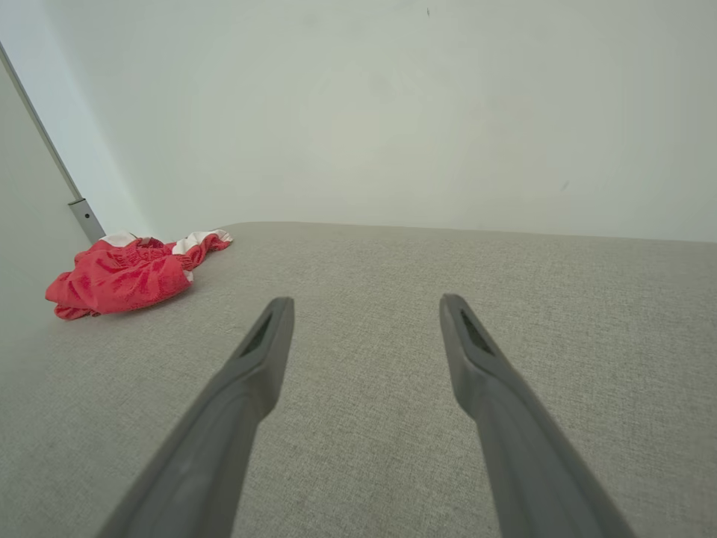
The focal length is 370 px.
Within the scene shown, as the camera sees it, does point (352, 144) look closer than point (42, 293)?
Yes

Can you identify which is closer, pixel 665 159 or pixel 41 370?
pixel 41 370

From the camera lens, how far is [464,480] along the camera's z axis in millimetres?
163

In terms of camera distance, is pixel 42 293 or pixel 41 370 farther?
pixel 42 293

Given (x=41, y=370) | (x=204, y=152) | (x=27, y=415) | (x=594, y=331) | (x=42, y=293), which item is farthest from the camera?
(x=42, y=293)

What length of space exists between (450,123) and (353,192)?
0.221m

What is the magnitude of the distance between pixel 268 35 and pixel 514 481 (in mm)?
754

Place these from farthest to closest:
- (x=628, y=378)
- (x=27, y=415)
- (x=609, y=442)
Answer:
(x=27, y=415) → (x=628, y=378) → (x=609, y=442)

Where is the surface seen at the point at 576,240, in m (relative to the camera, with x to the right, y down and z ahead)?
(0.208, -0.027, 0.339)

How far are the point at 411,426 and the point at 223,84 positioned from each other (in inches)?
30.27

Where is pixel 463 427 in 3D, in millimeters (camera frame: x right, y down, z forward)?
(56, 84, 186)

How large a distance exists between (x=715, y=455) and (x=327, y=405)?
7.66 inches

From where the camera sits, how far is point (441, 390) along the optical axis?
0.209m

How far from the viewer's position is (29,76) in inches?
40.02

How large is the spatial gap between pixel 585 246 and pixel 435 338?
18.8 centimetres

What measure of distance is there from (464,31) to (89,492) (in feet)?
2.011

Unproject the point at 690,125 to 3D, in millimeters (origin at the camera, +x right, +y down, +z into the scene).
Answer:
(392, -170, 411)

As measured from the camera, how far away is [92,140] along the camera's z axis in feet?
3.533

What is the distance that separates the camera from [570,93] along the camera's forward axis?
0.462m

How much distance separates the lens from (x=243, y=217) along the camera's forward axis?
0.901 m

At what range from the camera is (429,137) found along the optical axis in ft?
1.916

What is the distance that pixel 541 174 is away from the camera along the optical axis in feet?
1.711

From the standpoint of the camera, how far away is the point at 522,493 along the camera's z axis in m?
0.058
